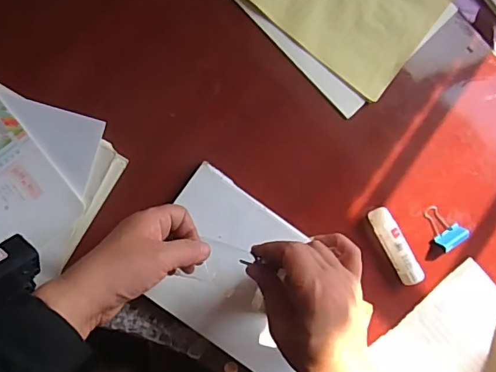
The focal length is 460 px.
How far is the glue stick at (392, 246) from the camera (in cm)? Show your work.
Edge pixels: (374, 208), (417, 284)
True size ~ 9.4 cm
Apparent size = sqrt((417 - 374)**2 + (284 - 208)**2) = 87 px
Depth = focal length * true size / apparent size = 460 * 9.4 / 87 = 49.7 cm
